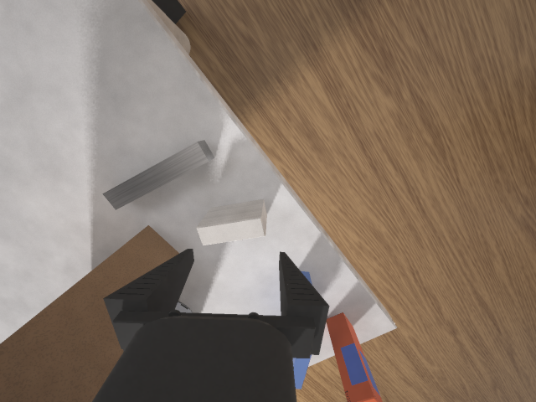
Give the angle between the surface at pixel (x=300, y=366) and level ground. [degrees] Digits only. 0
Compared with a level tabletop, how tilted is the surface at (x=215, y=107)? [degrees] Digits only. 1
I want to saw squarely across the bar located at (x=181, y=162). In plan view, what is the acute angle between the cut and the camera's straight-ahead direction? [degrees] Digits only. 26
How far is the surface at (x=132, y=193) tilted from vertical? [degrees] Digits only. 90
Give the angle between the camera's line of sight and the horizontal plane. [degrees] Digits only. 69
